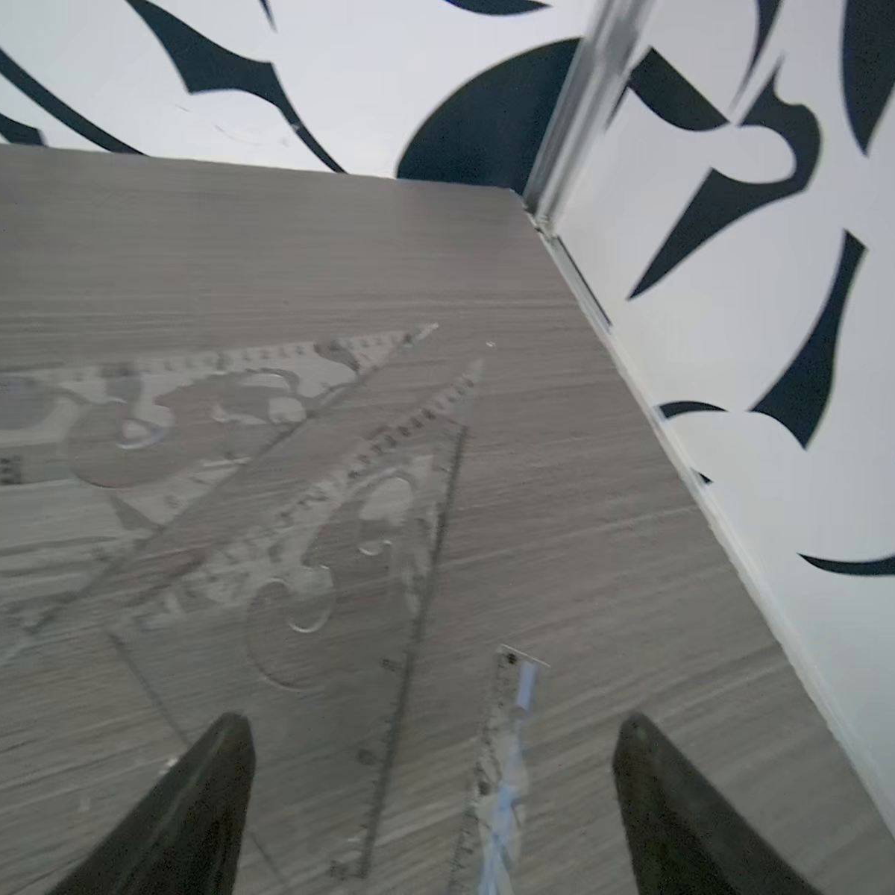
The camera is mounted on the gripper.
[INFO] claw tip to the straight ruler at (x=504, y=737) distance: 13 cm
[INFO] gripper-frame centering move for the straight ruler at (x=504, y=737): right by 2 cm, then down by 11 cm
